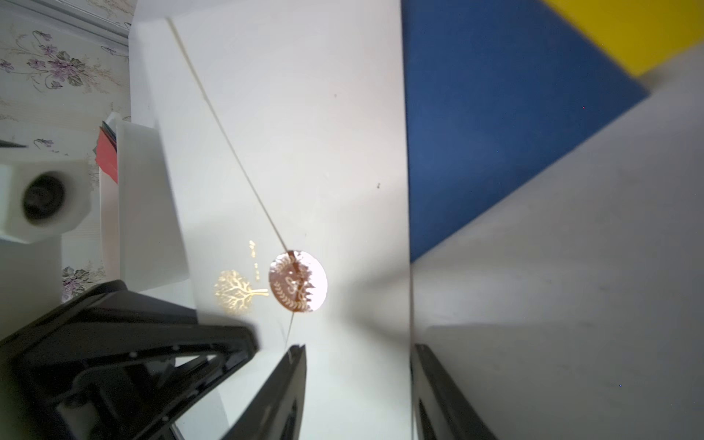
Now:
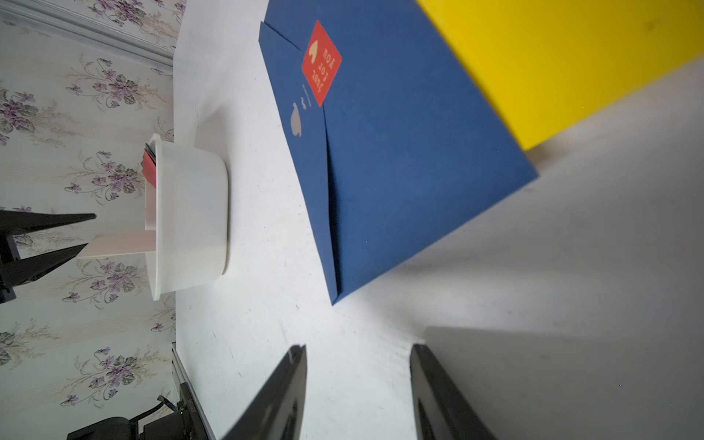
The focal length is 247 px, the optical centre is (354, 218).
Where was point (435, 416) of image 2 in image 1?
on the gripper
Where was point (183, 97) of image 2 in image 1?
[142, 80]
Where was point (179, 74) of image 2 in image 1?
[137, 54]
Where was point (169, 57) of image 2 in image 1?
[124, 35]
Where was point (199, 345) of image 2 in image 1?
hidden
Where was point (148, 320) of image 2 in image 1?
hidden
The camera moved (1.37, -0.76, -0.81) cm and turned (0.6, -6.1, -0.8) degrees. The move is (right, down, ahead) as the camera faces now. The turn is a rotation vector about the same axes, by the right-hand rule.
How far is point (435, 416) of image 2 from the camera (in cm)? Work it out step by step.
Match in image 1: it moves with the camera, so can't triangulate
Depth ≈ 7.2 cm
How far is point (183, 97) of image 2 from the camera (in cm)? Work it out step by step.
Match in image 1: (142, 80)
Lens distortion: small, but non-square pixels can throw off triangulation
Depth ≈ 52.5 cm
